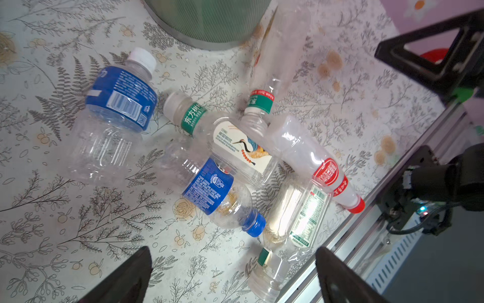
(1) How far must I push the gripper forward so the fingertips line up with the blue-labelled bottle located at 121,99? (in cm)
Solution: roughly 13.1 cm
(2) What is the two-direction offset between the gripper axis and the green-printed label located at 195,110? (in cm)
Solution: left 4.8 cm; up 4.2 cm
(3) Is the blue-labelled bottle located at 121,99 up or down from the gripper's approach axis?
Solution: up
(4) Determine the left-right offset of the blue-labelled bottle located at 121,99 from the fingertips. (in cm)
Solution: left 12.0 cm
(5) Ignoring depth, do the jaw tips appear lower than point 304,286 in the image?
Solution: no
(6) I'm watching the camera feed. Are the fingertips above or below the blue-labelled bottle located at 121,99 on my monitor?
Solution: below
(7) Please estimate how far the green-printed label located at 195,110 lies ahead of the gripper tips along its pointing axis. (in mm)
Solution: roughly 160 mm
